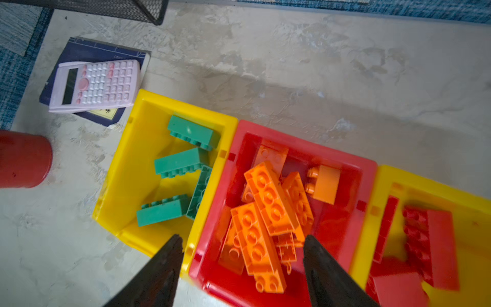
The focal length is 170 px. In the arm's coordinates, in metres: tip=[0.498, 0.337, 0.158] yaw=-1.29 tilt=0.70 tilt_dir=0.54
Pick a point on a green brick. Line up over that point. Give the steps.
Green brick: pixel (202, 136)
Spot straight below the gripper: (258, 222)
Gap right in the image ~ -0.071 m
Gap up in the image ~ 0.091 m
Image right, in the arm's axes = (cos(yaw), sin(yaw)) = (cos(-1.29), sin(-1.29)) = (0.277, -0.961)
Image up, in the arm's axes = (-sin(yaw), cos(yaw)) = (0.961, 0.277)
Move = gap right * image right + gap up * image up = -0.071 * (0.277, -0.961) + 0.091 * (0.961, 0.277) = (0.068, 0.093) m
Target = tip + move = (0.498, 0.337) + (0.068, 0.093) = (0.566, 0.430) m
Distance to move = sqrt(0.068**2 + 0.093**2) = 0.115 m
Lined up to begin with (within 0.02 m)? 0.115 >= 0.02, so no
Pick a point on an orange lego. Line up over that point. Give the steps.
Orange lego: pixel (273, 204)
Spot straight below the gripper: (258, 222)
Gap right in the image ~ 0.016 m
Gap up in the image ~ 0.017 m
Image right, in the arm's axes = (cos(yaw), sin(yaw)) = (cos(-1.29), sin(-1.29)) = (0.277, -0.961)
Image up, in the arm's axes = (-sin(yaw), cos(yaw)) = (0.961, 0.277)
Move = gap right * image right + gap up * image up = 0.016 * (0.277, -0.961) + 0.017 * (0.961, 0.277) = (0.021, -0.011) m
Target = tip + move = (0.498, 0.337) + (0.021, -0.011) = (0.519, 0.326) m
Distance to move = sqrt(0.021**2 + (-0.011)**2) = 0.024 m
Lined up to begin with (within 0.02 m)? 0.024 >= 0.02, so no
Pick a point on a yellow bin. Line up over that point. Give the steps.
Yellow bin: pixel (133, 187)
Spot straight below the gripper: (258, 222)
Gap right in the image ~ -0.153 m
Gap up in the image ~ 0.033 m
Image right, in the arm's axes = (cos(yaw), sin(yaw)) = (cos(-1.29), sin(-1.29)) = (0.277, -0.961)
Image up, in the arm's axes = (-sin(yaw), cos(yaw)) = (0.961, 0.277)
Move = gap right * image right + gap up * image up = -0.153 * (0.277, -0.961) + 0.033 * (0.961, 0.277) = (-0.011, 0.156) m
Target = tip + move = (0.498, 0.337) + (-0.011, 0.156) = (0.487, 0.493) m
Distance to move = sqrt((-0.011)**2 + 0.156**2) = 0.156 m
Lined up to begin with (within 0.02 m)? 0.156 >= 0.02, so no
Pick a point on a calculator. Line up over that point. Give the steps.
Calculator: pixel (89, 85)
Spot straight below the gripper: (258, 222)
Gap right in the image ~ -0.269 m
Gap up in the image ~ 0.183 m
Image right, in the arm's axes = (cos(yaw), sin(yaw)) = (cos(-1.29), sin(-1.29)) = (0.277, -0.961)
Image up, in the arm's axes = (-sin(yaw), cos(yaw)) = (0.961, 0.277)
Move = gap right * image right + gap up * image up = -0.269 * (0.277, -0.961) + 0.183 * (0.961, 0.277) = (0.101, 0.309) m
Target = tip + move = (0.498, 0.337) + (0.101, 0.309) = (0.599, 0.646) m
Distance to move = sqrt(0.101**2 + 0.309**2) = 0.325 m
Lined up to begin with (within 0.02 m)? 0.325 >= 0.02, so no
